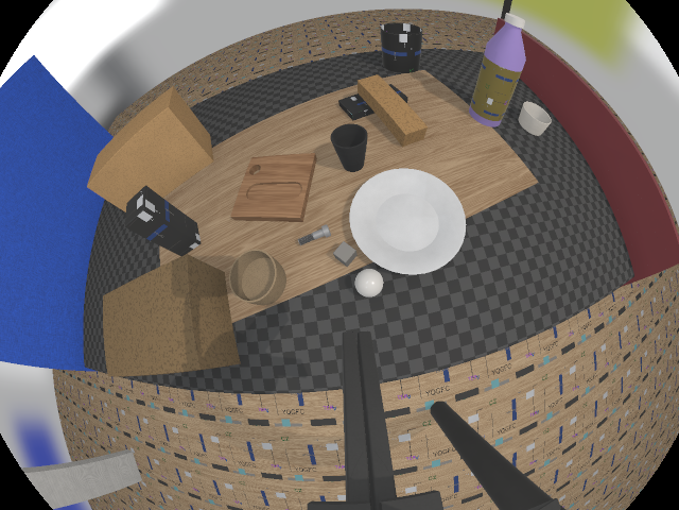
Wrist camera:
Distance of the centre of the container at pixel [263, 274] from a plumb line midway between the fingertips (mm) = 144
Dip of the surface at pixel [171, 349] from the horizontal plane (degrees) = 0
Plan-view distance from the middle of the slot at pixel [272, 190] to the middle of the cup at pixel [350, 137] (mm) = 123
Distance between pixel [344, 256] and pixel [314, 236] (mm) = 49
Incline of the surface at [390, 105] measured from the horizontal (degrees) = 8
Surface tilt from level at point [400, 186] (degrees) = 27
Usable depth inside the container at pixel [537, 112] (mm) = 36
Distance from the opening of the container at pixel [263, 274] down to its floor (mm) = 27
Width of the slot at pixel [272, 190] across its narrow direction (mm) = 29
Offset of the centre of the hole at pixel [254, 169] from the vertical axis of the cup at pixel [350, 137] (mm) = 153
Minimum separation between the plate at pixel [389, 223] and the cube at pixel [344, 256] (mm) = 5
